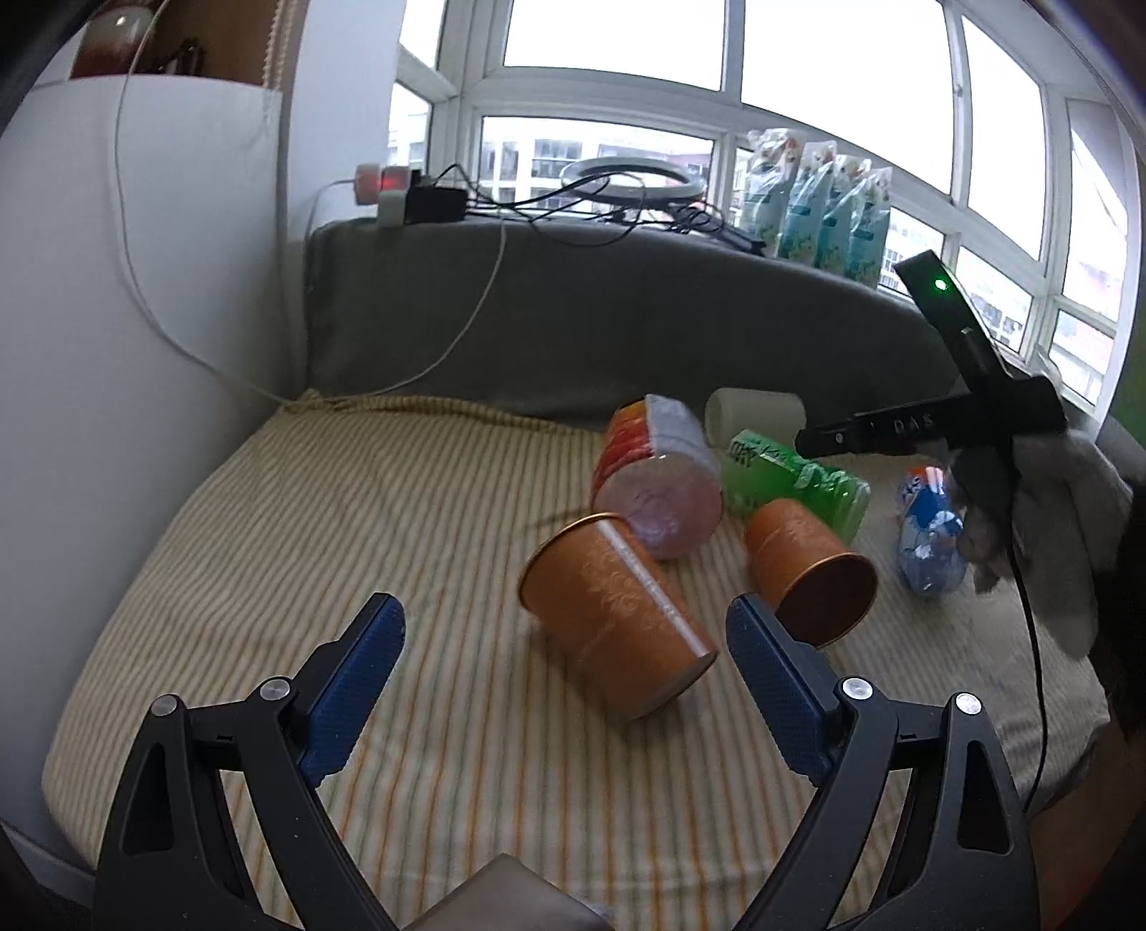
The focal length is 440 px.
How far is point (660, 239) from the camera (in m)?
0.382
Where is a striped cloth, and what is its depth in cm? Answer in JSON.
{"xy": [483, 751], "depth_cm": 16.7}
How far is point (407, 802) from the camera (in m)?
0.140
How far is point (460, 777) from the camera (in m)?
0.155
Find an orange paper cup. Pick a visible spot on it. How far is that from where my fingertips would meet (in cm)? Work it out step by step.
Where the fingertips would meet: at (564, 591), depth ≈ 13.1 cm
Orange paper cup: at (594, 589), depth ≈ 18.5 cm
Ahead = object depth − fingertip depth = 18.5 − 13.1 = 5.4 cm
Right of the fingertips ≈ 1.3 cm
Down from the fingertips ≈ 1.4 cm
Total distance = √(ahead² + right² + down²) = √(5.4² + 1.3² + 1.4²) = 5.7 cm
